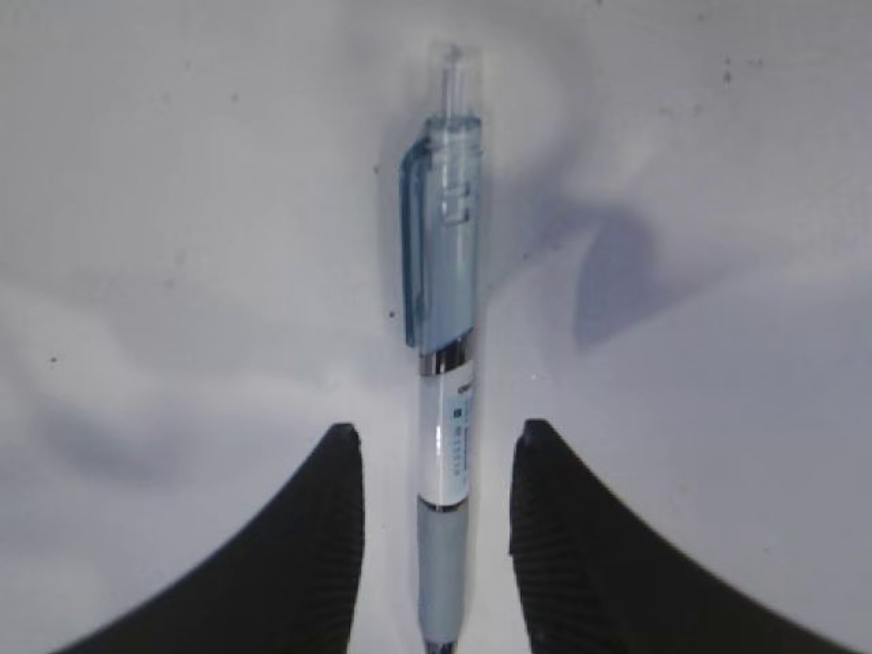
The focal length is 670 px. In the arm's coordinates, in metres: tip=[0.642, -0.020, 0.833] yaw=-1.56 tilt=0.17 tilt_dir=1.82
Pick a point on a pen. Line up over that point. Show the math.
Pen: pixel (448, 354)
Going straight down, the gripper lands at: (447, 376)
Error right in the image ~ 0.000 m
Error up in the image ~ 0.005 m
Image right, in the arm's axes = (cos(yaw), sin(yaw)) = (cos(-1.56), sin(-1.56)) = (0.011, -1.000)
Image up, in the arm's axes = (-sin(yaw), cos(yaw)) = (1.000, 0.011)
Move = error right * image right + error up * image up = 0.000 * (0.011, -1.000) + 0.005 * (1.000, 0.011) = (0.005, 0.000) m
Target = tip + move = (0.642, -0.020) + (0.005, 0.000) = (0.647, -0.020) m
Distance to move = sqrt(0.005**2 + 0.000**2) = 0.005 m
Already lined up (within 0.02 m)? 0.005 < 0.02, so yes
